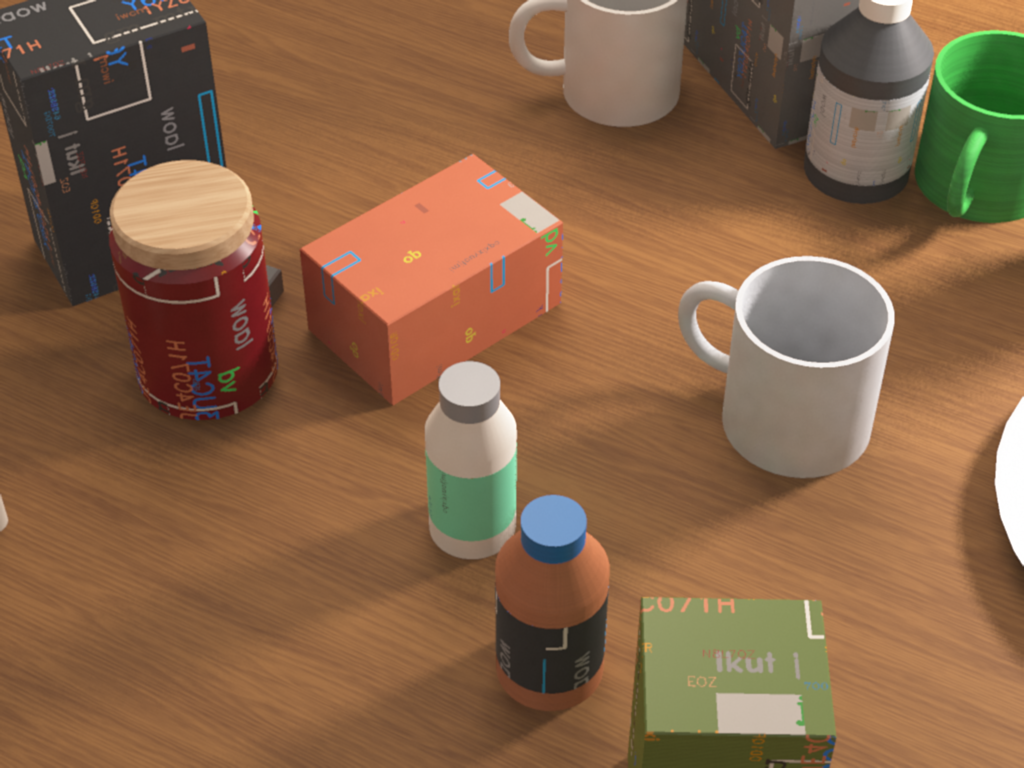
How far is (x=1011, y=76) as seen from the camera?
119.4 centimetres

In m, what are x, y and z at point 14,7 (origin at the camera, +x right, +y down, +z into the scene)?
(-0.274, -0.207, 1.046)

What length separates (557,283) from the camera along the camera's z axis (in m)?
1.112

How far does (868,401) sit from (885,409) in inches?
2.52

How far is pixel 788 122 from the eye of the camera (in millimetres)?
1212

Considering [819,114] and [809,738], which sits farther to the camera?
[819,114]

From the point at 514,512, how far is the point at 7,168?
1.439 ft

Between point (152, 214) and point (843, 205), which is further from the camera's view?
point (843, 205)

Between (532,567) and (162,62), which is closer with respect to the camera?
(532,567)

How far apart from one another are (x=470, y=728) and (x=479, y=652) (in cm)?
4.5

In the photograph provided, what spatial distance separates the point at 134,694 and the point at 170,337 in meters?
0.191

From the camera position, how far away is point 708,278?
1.143 meters

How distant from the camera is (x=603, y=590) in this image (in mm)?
885

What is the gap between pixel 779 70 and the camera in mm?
1185

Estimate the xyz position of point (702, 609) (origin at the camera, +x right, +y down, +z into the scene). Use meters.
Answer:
(0.082, 0.097, 0.817)

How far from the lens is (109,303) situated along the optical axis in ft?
3.698

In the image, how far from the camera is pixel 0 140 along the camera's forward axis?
123.0cm
